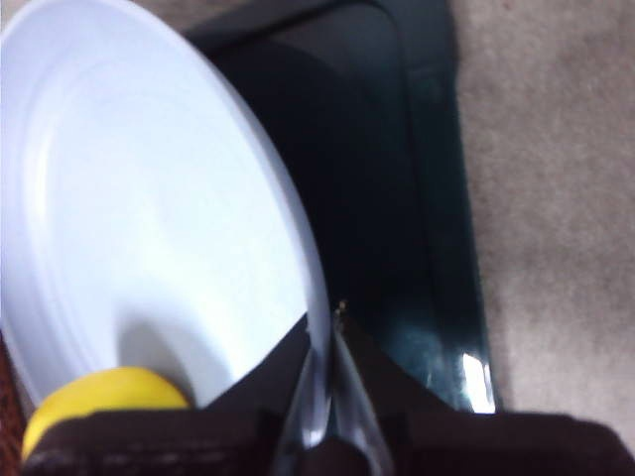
Q1. the camera and the plate at column 149, row 198 more than 8 centimeters apart? Write 1 for yes and 0 for no.
A1. 1

Q2. Based on this photo, what's the distance between the lemon at column 98, row 398 and the tray at column 396, row 198 (centimetres)?
A2. around 13.0 centimeters

Q3. Pick the farther one: the tray at column 396, row 198 or the lemon at column 98, row 398.
A3. the lemon

